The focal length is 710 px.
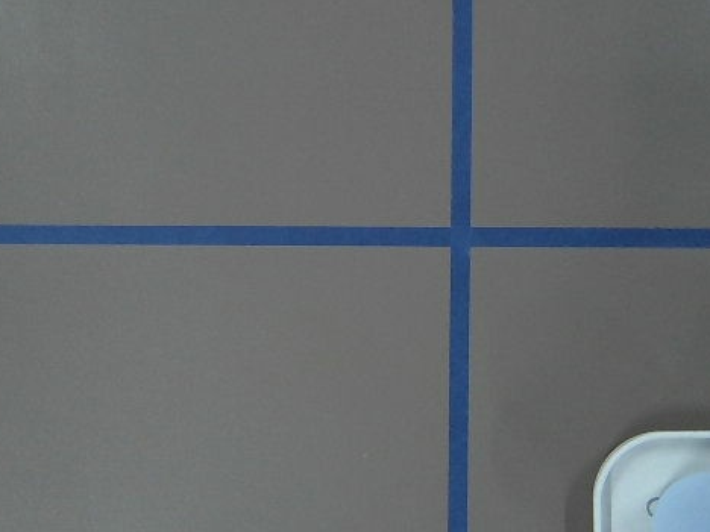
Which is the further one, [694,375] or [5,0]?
[5,0]

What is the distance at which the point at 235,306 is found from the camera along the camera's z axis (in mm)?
362

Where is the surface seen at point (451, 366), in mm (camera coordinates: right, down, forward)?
(49, 51, 356)

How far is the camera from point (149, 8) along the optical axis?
368 mm

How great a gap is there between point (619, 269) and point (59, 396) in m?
0.294

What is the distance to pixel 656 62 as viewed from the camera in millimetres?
354

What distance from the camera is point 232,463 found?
36.1 cm

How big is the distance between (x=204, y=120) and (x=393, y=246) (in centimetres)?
11.7

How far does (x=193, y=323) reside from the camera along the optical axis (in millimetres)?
363

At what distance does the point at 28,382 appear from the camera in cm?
36.7

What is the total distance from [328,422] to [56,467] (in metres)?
0.144

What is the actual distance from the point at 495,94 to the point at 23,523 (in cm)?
32.9

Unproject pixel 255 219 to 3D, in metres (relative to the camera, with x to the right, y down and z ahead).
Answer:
(-0.051, -0.024, 0.363)

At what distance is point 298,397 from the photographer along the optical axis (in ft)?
1.180

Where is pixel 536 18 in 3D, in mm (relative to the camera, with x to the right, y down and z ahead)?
(91, -124, 358)

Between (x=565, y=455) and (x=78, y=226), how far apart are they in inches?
10.84

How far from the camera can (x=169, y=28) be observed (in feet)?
1.206

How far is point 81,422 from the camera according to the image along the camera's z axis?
0.365 meters

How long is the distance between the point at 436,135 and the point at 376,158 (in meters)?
0.032
